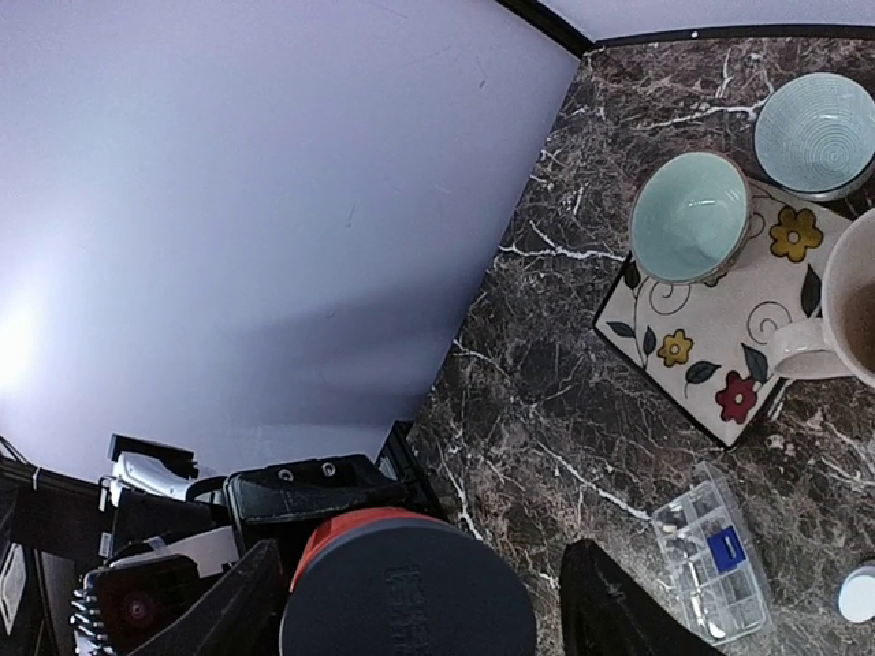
Say the flowered plate near (697, 338) is blown rightward. Does it drift toward the middle or the edge of the image?
a. the edge b. the middle
a.
Suppose the flowered plate near (697, 338) moved straight down the image without any sideways drift. Would it end up in the right half of the frame?
a. yes b. no
a.
